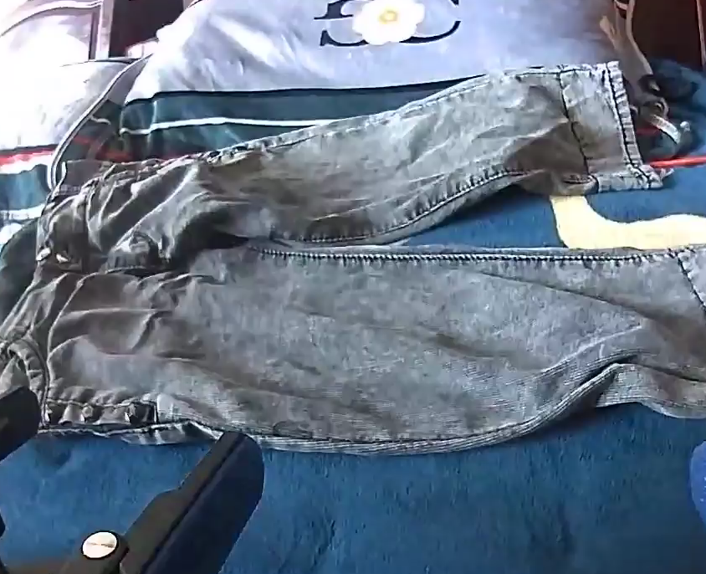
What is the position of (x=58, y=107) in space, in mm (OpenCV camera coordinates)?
(-413, -233, 588)

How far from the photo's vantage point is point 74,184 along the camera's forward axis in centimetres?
48.5

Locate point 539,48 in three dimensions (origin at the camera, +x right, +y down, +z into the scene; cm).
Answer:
(19.0, -26.1, 48.8)

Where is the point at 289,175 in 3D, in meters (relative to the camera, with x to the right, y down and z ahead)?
(-0.066, -0.109, 0.503)

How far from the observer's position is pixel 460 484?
21.9cm

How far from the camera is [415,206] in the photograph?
40.8 cm

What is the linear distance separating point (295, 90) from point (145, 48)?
46.0 centimetres

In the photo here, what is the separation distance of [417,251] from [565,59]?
0.29 metres

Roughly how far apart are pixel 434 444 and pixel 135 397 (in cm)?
17.4

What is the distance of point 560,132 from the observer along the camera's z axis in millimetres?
419

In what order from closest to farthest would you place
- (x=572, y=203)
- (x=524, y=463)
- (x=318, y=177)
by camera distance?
(x=524, y=463) < (x=572, y=203) < (x=318, y=177)

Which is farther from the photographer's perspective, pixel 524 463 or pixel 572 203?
pixel 572 203

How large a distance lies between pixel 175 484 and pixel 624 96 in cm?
49.3

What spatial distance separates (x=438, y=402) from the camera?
0.26 meters

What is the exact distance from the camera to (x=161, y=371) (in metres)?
0.29

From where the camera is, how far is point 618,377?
217 millimetres

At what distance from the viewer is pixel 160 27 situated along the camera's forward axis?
2.925ft

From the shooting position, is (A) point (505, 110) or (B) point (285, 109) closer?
(A) point (505, 110)

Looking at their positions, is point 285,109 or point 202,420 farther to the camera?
point 285,109

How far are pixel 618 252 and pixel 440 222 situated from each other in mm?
148

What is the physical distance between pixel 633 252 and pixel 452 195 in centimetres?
14.9

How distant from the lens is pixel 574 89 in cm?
44.9

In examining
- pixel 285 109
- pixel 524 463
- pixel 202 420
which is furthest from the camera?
pixel 285 109
